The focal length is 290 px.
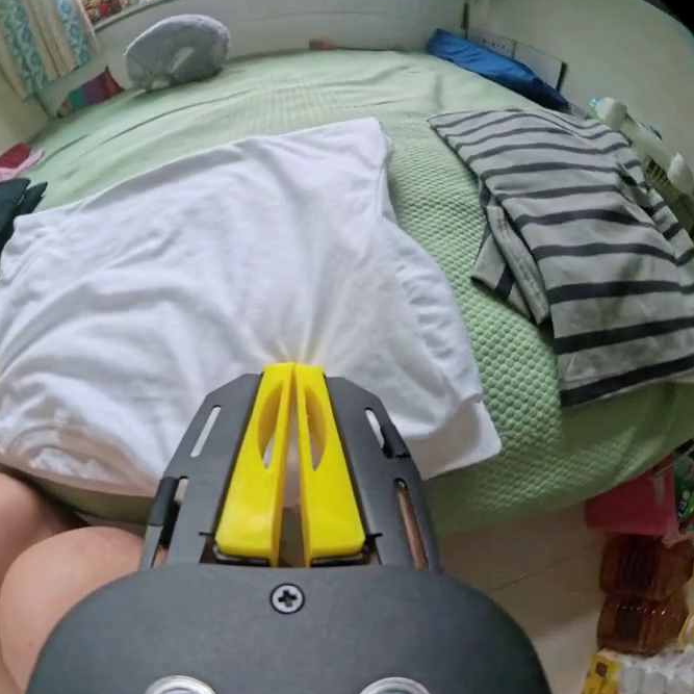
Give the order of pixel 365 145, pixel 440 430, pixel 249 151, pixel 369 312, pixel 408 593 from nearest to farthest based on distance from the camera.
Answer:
1. pixel 408 593
2. pixel 440 430
3. pixel 369 312
4. pixel 365 145
5. pixel 249 151

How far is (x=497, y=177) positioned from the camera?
0.775 feet

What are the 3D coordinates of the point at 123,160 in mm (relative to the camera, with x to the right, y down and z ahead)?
(-357, -330, 339)

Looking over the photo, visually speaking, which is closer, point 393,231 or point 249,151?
point 393,231

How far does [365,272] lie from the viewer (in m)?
0.174

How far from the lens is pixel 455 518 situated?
0.588 feet

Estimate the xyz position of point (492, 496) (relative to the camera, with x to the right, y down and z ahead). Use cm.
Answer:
(11.0, 10.4, 18.1)

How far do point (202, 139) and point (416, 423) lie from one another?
0.482m

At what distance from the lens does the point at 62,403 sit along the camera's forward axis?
152mm

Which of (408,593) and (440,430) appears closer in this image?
(408,593)

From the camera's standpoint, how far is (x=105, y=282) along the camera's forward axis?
0.651 feet

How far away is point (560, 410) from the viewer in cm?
18.1

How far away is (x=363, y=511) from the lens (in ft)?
0.208

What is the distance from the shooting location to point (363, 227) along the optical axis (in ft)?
0.616

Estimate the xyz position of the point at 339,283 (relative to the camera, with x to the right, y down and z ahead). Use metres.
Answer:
(-0.004, -0.040, 0.181)

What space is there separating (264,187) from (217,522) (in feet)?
0.935

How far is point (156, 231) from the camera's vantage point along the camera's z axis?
0.232 m

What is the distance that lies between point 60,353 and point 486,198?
1.330ft

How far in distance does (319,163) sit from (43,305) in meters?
0.314

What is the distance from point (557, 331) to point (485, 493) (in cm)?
12.4

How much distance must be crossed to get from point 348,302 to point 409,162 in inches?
8.41

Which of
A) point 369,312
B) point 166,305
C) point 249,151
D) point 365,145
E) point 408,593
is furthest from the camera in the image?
point 249,151
